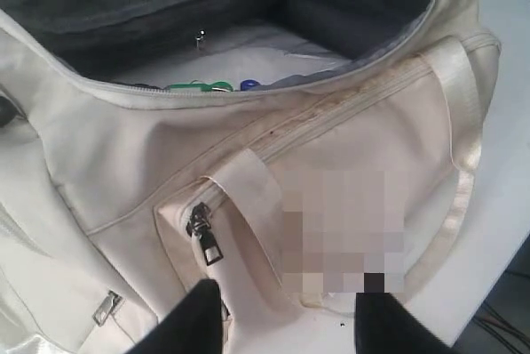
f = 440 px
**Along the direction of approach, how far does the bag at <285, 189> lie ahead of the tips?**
6.7 inches

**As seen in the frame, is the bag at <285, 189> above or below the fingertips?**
above

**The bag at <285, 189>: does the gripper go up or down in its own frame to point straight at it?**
down

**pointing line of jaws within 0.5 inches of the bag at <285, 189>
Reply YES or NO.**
NO

